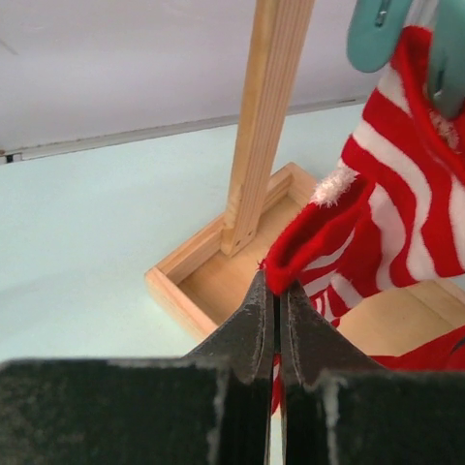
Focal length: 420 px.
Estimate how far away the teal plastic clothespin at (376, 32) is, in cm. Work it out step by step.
Physical size ≈ 1.5 cm
Opposite edges: (349, 23), (397, 39)
Size in the image = √((397 − 349)² + (39 − 23)²) = 51 px
Depth = focal length × physical size / size in the image = 420 × 1.5 / 51 = 12.4 cm
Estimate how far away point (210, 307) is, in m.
0.467
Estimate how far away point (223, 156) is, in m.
0.598
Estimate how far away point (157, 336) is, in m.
0.447
